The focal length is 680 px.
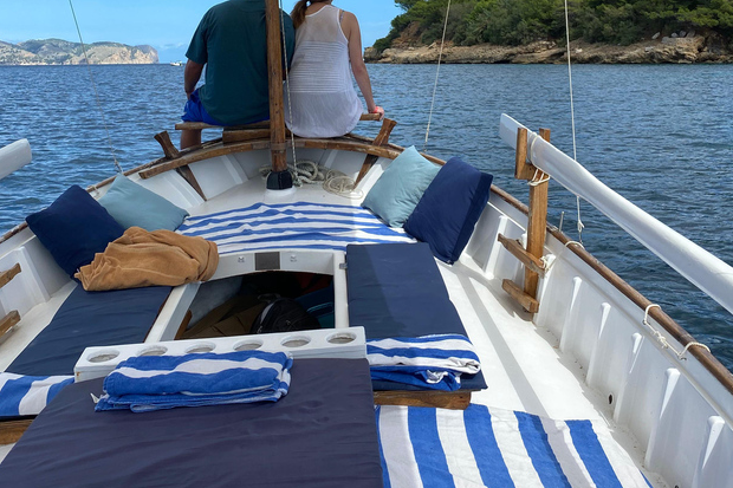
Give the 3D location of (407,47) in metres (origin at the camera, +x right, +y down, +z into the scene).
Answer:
(4.47, -21.54, 74.40)

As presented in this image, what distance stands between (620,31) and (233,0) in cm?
5391

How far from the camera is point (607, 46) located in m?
52.3

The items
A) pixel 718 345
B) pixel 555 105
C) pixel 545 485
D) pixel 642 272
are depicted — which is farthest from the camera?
pixel 555 105

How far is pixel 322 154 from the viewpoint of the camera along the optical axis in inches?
198

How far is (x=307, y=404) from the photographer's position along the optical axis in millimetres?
1773

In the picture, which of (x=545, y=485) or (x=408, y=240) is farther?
(x=408, y=240)

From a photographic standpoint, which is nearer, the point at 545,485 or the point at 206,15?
the point at 545,485

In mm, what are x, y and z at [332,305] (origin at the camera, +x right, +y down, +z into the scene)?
(-176, 320, 3543)

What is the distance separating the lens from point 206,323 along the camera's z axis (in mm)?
3392

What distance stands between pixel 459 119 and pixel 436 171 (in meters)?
18.3

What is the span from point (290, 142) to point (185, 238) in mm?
1672

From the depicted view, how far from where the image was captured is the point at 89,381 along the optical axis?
1.98 m

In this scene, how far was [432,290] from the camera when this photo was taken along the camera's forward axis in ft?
9.02

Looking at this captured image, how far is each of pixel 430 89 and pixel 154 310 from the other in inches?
1335

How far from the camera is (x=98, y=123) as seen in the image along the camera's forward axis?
76.0ft

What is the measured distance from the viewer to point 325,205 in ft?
13.6

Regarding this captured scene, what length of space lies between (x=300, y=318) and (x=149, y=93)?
39.4 m

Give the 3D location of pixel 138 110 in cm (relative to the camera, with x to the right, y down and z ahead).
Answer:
(-936, -550, 2788)

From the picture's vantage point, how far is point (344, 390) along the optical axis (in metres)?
1.83

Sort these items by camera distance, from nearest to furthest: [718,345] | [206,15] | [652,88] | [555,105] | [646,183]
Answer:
[206,15] < [718,345] < [646,183] < [555,105] < [652,88]

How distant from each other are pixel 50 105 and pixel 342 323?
32731 mm
